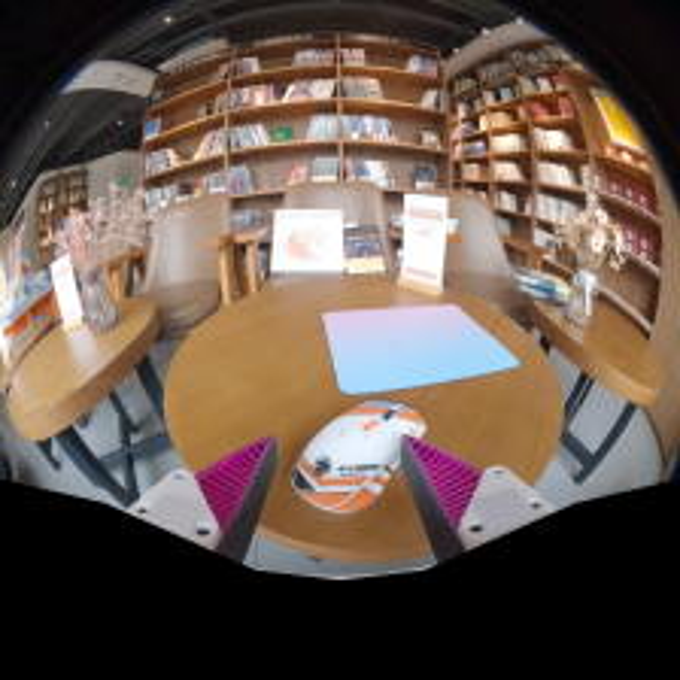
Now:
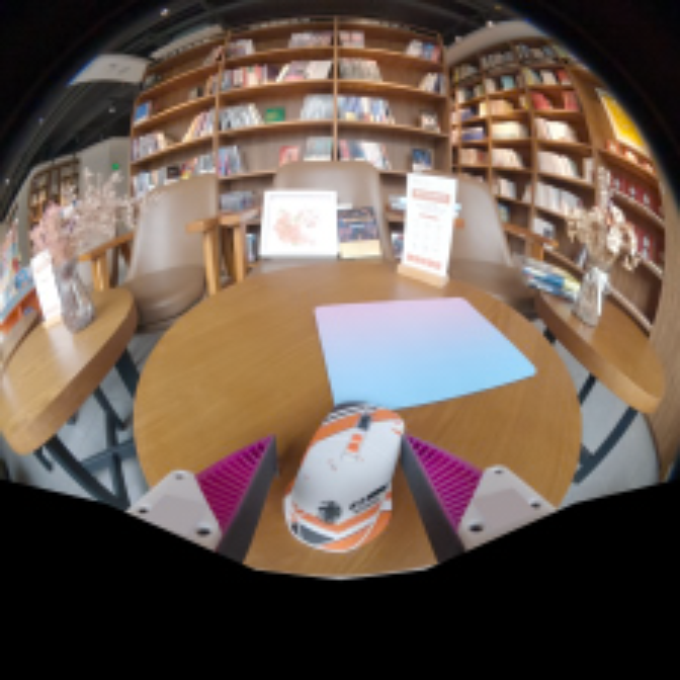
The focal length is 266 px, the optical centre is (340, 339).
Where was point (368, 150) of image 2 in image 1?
[373, 168]
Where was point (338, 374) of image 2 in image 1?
[342, 365]
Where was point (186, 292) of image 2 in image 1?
[202, 304]
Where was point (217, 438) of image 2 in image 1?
[240, 413]
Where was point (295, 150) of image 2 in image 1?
[303, 169]
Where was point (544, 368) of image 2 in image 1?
[528, 362]
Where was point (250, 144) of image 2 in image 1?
[259, 162]
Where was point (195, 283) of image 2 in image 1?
[211, 296]
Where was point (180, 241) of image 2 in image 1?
[195, 256]
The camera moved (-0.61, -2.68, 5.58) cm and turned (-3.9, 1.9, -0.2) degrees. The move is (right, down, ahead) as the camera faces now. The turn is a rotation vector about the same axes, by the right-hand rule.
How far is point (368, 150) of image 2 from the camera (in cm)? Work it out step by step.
Same point in image 1: (373, 168)
Lens distortion: too large to triangulate
Estimated depth ≈ 152.6 cm
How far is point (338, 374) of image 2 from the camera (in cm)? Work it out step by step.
Same point in image 1: (342, 365)
Lens distortion: small
With the camera's turn undone = (342, 365) rotated by (3.9, -1.9, 0.2) degrees = (333, 347)
Parallax in y = 347 - 374 = -27 px
Pixels from centre = 347 - 339 = 8 px
Depth = (focal length * move down - pixels from centre * move ahead) / parallax = (266 * (-2.68) - 8 * 5.58) / (-27) = (-712.88 - 44.64) / (-27) = -757.52 / (-27) = 28.1 cm
